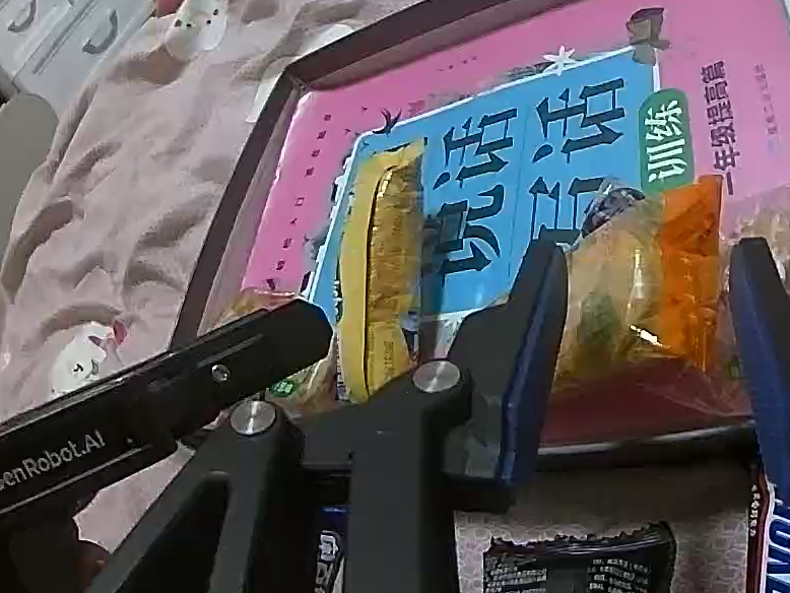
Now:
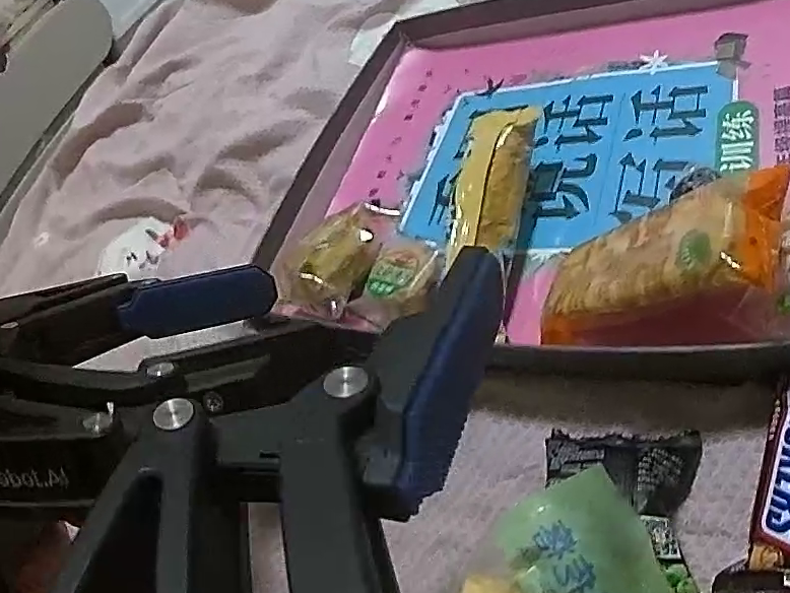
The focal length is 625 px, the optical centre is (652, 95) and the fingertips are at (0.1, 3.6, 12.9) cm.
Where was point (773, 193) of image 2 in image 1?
[700, 219]
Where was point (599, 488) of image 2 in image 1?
out of view
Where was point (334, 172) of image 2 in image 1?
[240, 247]
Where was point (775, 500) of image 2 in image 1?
out of view
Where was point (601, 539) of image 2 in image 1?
out of view
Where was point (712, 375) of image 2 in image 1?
[668, 456]
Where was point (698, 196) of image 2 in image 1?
[603, 236]
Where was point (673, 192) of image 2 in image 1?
[586, 225]
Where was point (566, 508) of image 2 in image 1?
out of view
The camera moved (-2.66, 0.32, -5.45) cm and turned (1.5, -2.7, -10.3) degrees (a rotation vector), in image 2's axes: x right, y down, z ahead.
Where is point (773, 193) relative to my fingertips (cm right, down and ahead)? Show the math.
Match in image 1: (700, 219)
Lens distortion: small
Corrected for the turn = (700, 219) rotated by (-1.5, 2.7, 10.3) degrees = (705, 246)
Shift in x = 705 - 773 = -68 px
Pixels from centre = 705 - 652 = 53 px
Depth = (focal length * move right - pixels from centre * move ahead) / shift = (625 * (-2.66) - 53 * (-5.45)) / (-68) = (-1662.5 - (-288.85)) / (-68) = -1373.65 / (-68) = 20.2 cm
Right of the camera = (x - centre x) * depth / focal length = (773 - 652) * 20.2 / 625 = 3.9 cm
Down from the camera = (y - centre y) * depth / focal length = (193 - 95) * 20.2 / 625 = 3.2 cm
Offset = (right, down, depth) - fingertips = (3.9, 3.2, 20.2) - (0.1, 3.6, 12.9) = (3.8, -0.4, 7.3) cm
Would closing now pinch that exact spot? no
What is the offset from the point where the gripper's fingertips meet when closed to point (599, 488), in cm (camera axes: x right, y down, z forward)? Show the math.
Match in image 1: out of view, so can't triangulate
Depth: about 14.9 cm
Right of the camera: about -1.5 cm
Down from the camera: about 10.9 cm
Offset = (right, down, depth) - fingertips = (-1.5, 10.9, 14.9) - (0.1, 3.6, 12.9) = (-1.6, 7.3, 2.0) cm
Would closing now pinch that exact spot? no
